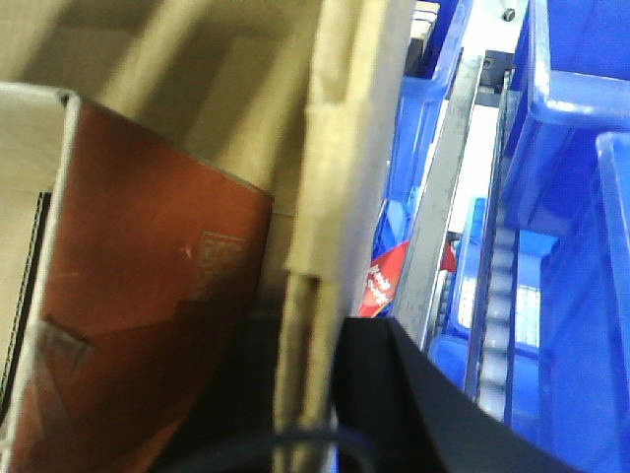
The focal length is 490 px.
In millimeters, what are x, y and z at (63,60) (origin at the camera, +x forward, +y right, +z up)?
(296, -152, 96)

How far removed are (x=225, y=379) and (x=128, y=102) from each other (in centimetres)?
24.3

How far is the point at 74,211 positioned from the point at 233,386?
5.4 centimetres

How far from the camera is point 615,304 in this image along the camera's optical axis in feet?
0.950

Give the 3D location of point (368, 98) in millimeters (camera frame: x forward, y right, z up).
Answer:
(78, 9, 20)

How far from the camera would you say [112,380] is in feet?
0.386

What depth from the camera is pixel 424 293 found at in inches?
19.92

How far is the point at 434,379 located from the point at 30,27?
0.328 m

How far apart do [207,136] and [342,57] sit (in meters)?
0.214

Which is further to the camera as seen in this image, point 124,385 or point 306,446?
point 124,385

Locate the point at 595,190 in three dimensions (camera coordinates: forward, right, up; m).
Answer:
(0.396, 0.227, 0.023)

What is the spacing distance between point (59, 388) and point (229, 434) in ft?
0.189

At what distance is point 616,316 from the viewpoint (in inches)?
11.24

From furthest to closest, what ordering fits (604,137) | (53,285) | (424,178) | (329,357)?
(424,178)
(604,137)
(53,285)
(329,357)

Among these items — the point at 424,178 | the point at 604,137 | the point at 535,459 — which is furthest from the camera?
the point at 424,178

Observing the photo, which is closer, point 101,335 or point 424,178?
point 101,335

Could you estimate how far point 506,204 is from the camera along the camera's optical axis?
1.845 ft

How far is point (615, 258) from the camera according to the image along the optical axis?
30.2 cm

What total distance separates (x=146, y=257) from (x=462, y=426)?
8.6 cm

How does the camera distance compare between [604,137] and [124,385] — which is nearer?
[124,385]

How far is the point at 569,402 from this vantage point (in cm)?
36.4

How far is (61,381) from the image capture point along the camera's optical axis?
110 millimetres

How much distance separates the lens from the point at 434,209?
562 mm
